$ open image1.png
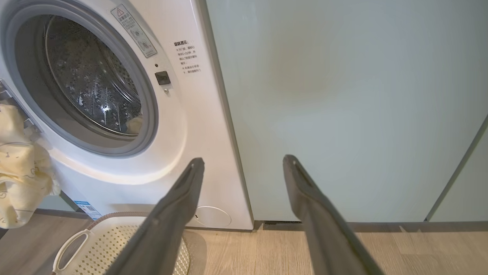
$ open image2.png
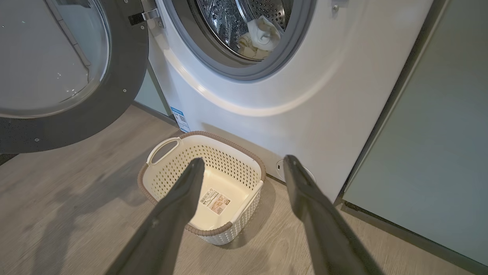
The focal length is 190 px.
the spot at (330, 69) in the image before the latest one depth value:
26.9 centimeters
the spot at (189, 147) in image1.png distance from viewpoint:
39.1 centimeters
